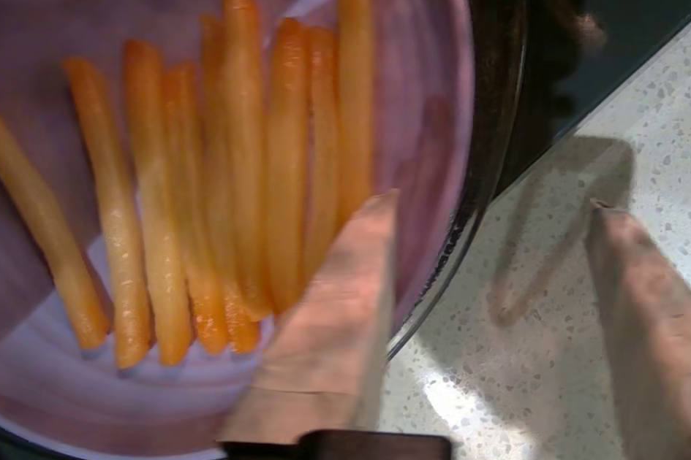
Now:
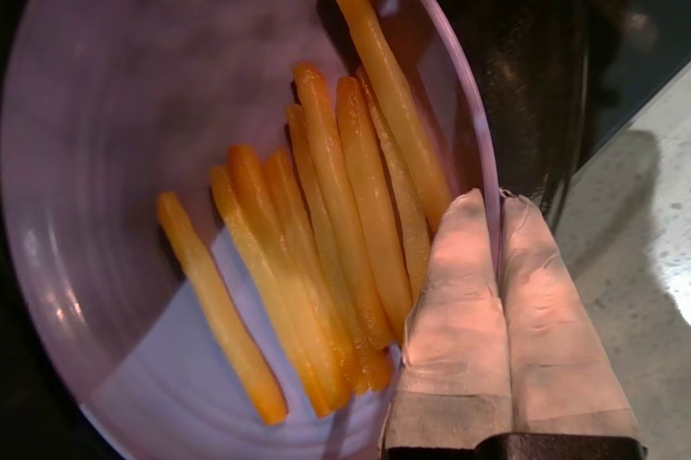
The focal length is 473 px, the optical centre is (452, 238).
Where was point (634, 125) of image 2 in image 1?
[578, 132]
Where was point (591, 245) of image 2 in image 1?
[530, 253]
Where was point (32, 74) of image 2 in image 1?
out of view
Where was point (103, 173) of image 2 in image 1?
out of view
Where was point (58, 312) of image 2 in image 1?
out of view
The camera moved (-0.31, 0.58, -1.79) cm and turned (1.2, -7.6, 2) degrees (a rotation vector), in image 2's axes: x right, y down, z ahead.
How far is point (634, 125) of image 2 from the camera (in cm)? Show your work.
In image 1: (578, 132)
Lens distortion: small
Corrected for the turn = (578, 132) rotated by (-1.2, 7.6, -2) degrees = (643, 132)
Shift in x = 643 − 634 = 9 px, too small to triangulate
Depth ≈ 20.2 cm
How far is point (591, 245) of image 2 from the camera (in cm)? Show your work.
In image 1: (530, 253)
Lens distortion: small
Corrected for the turn = (530, 253) rotated by (-1.2, 7.6, -2) degrees = (597, 260)
Shift in y = 260 − 245 = 15 px
Pixels from centre = 260 − 238 = 22 px
Depth = (focal length × move down − pixels from centre × move ahead) / shift = (473 × 0.58 − 22 × (-1.79)) / 15 = (274.34 − (-39.38)) / 15 = 313.72 / 15 = 20.9 cm
